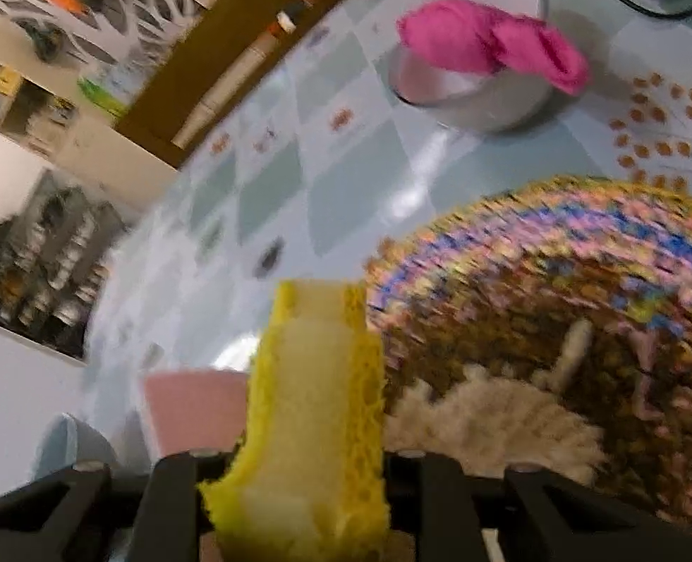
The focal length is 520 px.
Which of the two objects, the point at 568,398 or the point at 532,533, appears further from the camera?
the point at 568,398

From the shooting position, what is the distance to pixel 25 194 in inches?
100.92

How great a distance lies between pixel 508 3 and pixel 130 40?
2.653m

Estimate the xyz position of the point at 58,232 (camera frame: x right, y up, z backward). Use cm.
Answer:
(-160.6, 29.1, -264.0)

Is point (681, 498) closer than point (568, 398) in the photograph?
Yes

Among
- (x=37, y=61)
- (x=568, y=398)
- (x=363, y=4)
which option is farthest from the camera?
(x=37, y=61)

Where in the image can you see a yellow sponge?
(307,413)

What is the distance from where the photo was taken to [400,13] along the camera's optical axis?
49.1cm

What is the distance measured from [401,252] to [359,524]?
0.266 meters

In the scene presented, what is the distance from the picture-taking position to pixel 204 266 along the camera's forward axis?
0.546m

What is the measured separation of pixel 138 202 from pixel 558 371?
285.0 centimetres

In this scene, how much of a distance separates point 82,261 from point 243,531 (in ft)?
10.293

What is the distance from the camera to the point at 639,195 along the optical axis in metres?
0.223

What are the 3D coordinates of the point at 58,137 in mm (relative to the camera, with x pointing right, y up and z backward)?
(-1469, 763, -2365)

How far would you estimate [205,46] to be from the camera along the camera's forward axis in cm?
72.8

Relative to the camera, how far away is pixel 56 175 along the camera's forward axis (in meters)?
2.516

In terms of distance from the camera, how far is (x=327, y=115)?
499 millimetres

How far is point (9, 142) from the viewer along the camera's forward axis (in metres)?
2.340
